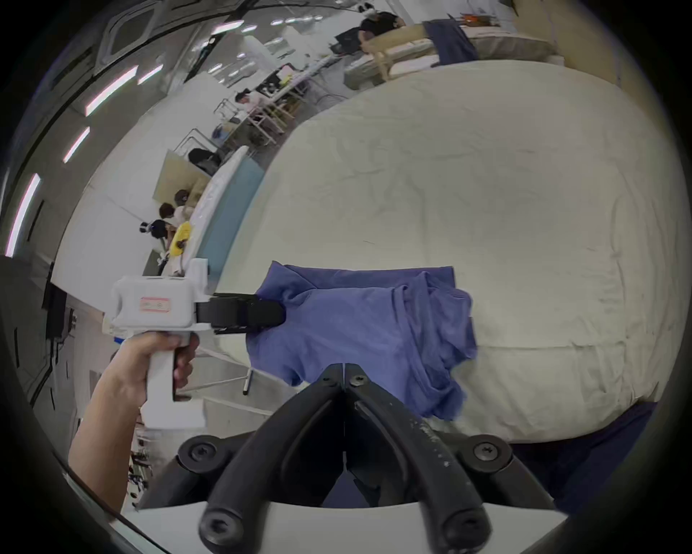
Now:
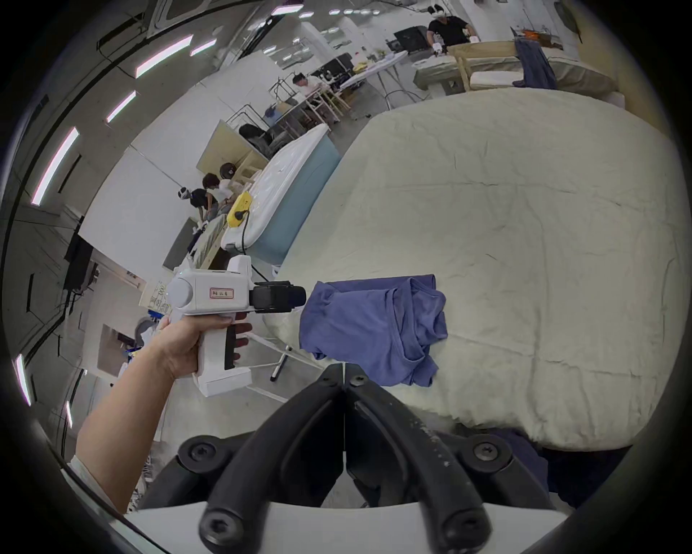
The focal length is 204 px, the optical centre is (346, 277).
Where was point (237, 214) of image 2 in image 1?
[178, 244]
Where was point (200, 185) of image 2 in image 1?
[158, 216]
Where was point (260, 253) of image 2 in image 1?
hidden
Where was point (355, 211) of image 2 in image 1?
[268, 224]
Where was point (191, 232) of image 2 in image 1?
[156, 263]
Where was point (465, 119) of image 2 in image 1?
[368, 113]
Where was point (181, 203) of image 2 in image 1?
[143, 237]
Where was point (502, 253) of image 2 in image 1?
[376, 234]
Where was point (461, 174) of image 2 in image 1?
[351, 168]
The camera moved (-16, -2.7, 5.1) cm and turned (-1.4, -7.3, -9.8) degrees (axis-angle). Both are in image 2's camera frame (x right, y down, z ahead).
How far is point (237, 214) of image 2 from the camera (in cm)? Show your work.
Same point in image 1: (178, 244)
Lens distortion: too large to triangulate
Depth by eye ≈ 67.1 cm
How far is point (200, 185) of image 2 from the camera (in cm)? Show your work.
Same point in image 1: (158, 216)
Lens distortion: too large to triangulate
Depth by eye ≈ 328.6 cm
